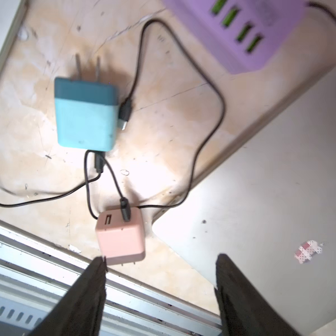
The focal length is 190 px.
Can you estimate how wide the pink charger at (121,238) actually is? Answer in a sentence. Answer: Measured across, the pink charger at (121,238) comes to 4.1 centimetres.
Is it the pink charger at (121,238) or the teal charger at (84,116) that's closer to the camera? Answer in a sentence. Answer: In the depth comparison of the pink charger at (121,238) and the teal charger at (84,116), the closer one is the teal charger.
